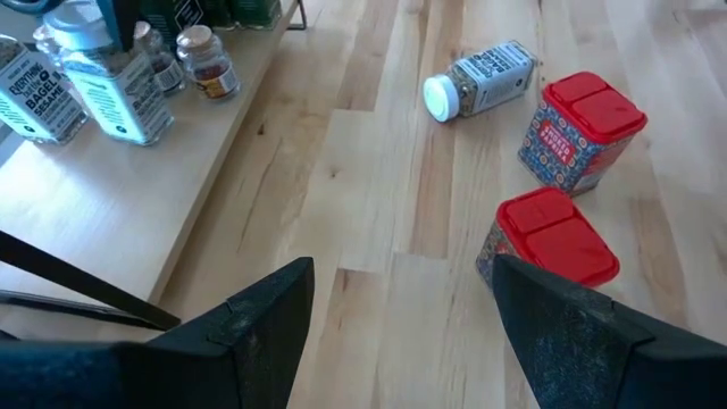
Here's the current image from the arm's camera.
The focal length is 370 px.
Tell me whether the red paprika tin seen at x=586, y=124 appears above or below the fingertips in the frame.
above

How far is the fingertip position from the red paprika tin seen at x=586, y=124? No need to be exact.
23 cm

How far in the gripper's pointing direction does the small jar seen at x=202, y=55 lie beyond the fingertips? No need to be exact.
24 cm

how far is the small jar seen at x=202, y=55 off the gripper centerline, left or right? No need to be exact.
left: 15 cm

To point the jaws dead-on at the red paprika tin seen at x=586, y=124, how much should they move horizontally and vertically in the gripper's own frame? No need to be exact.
right: 15 cm, then up: 2 cm

